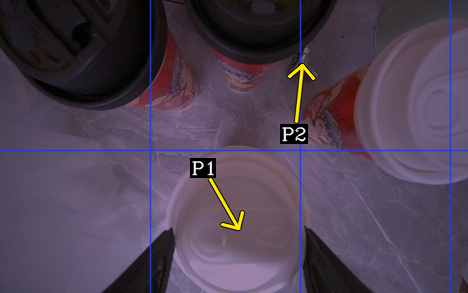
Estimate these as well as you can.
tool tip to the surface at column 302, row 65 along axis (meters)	0.198
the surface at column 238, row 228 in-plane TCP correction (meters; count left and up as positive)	-0.002, 0.012
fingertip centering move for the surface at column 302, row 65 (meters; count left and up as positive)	-0.098, 0.079
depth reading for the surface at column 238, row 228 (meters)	0.088
